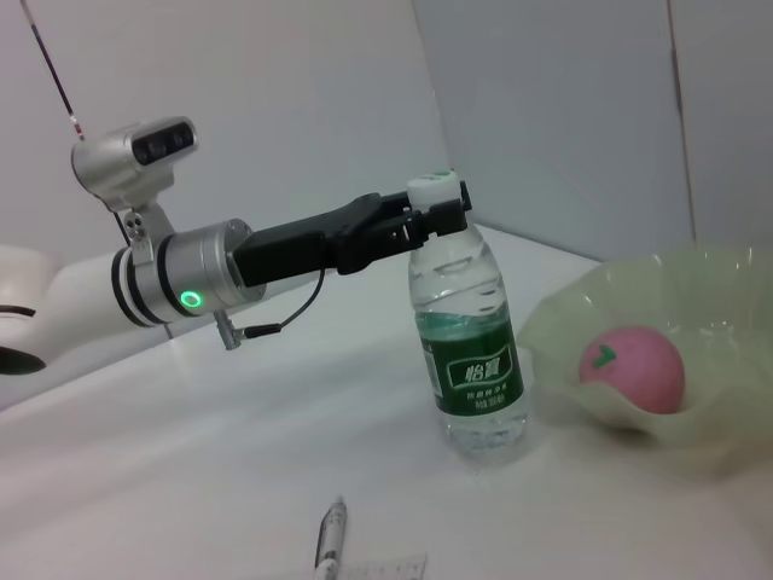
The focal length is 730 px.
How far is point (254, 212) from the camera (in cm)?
86.0
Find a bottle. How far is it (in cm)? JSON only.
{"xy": [454, 278], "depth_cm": 44.2}
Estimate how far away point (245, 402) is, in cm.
65.7
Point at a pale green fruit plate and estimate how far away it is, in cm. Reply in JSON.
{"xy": [707, 296], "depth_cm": 55.4}
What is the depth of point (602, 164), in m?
0.68
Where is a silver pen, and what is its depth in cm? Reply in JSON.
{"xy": [333, 522], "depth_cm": 45.6}
